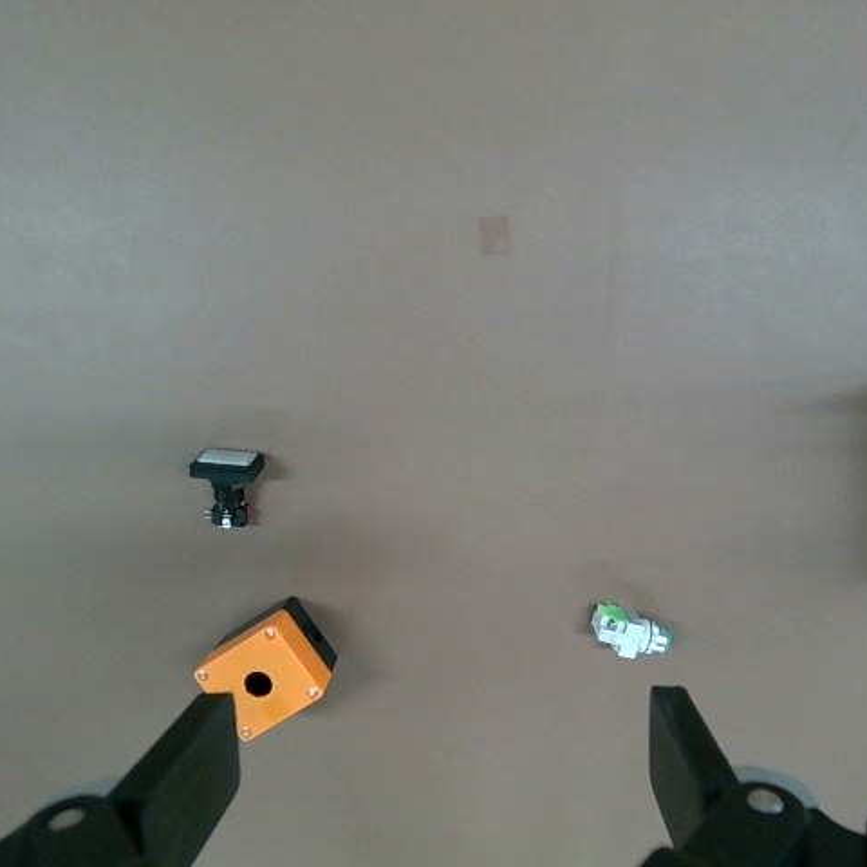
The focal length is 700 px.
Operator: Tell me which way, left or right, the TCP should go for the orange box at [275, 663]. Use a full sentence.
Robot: With respect to the fingers, the orange box at [275, 663] is located on the left.
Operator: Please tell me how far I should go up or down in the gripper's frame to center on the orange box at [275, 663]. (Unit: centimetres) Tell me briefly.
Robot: Shift 14.2 centimetres down.
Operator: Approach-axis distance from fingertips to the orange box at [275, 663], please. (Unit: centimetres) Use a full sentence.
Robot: The approach depth from the fingertips to the orange box at [275, 663] is about 36.4 centimetres.
